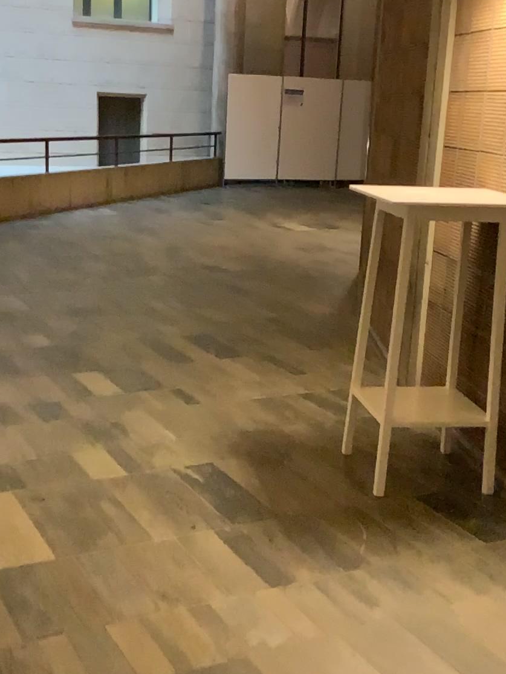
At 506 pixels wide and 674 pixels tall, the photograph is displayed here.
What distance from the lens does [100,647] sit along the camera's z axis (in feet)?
8.77

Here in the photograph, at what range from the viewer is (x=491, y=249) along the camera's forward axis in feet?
12.9

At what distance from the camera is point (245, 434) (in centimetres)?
444

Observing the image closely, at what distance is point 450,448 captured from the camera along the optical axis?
14.1 ft

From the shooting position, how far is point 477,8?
14.0 feet

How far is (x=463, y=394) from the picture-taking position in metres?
4.14

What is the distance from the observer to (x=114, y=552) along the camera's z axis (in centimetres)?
325

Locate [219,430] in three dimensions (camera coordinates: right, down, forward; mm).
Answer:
(-159, 434, 4480)

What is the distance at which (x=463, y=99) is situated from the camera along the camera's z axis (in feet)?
14.6

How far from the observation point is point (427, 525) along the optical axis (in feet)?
11.8

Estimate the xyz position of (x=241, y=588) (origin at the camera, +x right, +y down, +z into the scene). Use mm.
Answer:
(-37, 799, 3054)
